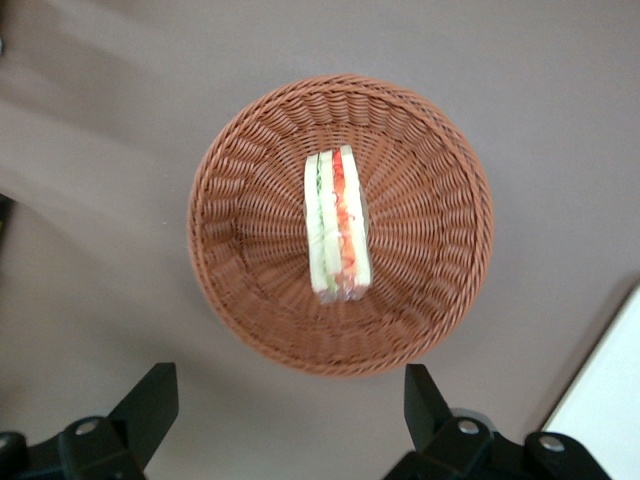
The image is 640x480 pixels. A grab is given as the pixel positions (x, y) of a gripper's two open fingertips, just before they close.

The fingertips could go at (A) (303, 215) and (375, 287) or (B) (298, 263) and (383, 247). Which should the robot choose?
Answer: B

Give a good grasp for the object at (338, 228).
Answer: [[290, 244], [385, 234]]

